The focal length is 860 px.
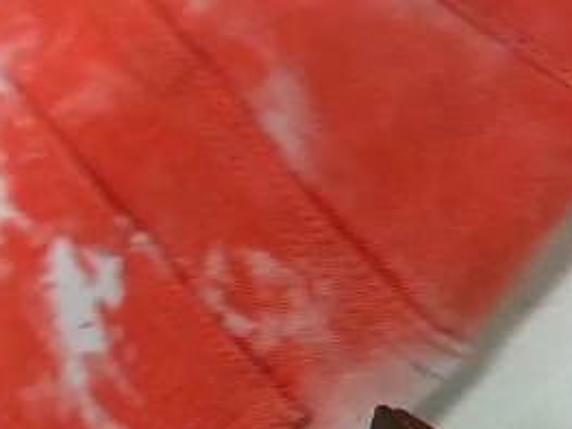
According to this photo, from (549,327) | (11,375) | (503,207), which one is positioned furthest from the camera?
(11,375)

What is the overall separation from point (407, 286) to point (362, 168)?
2.5 centimetres

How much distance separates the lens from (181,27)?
0.636 feet

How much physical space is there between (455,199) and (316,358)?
0.041m

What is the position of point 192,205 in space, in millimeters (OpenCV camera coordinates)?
(-21, -2, 190)

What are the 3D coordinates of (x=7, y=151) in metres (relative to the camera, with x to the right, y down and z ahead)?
(-0.069, -0.016, 0.211)

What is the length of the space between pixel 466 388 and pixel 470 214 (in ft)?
0.153

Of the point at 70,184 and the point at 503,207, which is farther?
the point at 70,184

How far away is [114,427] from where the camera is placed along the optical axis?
0.195m

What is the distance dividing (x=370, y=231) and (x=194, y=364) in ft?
0.161

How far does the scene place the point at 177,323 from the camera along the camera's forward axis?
0.621 ft

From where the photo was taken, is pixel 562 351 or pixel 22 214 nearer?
pixel 562 351

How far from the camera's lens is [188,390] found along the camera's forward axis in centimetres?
18.8

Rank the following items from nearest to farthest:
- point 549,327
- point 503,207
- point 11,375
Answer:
point 503,207 → point 549,327 → point 11,375

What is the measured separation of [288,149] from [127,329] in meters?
0.056

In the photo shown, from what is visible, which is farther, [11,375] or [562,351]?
[11,375]

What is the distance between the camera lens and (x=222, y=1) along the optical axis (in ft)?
0.625

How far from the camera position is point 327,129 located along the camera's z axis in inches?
7.06

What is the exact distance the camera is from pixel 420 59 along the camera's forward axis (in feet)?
0.568

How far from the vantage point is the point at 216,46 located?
19.0 cm

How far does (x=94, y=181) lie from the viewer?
200mm

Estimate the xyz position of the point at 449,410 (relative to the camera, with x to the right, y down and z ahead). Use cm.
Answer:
(3.6, 4.4, 19.4)

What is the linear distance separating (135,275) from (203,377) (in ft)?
0.094
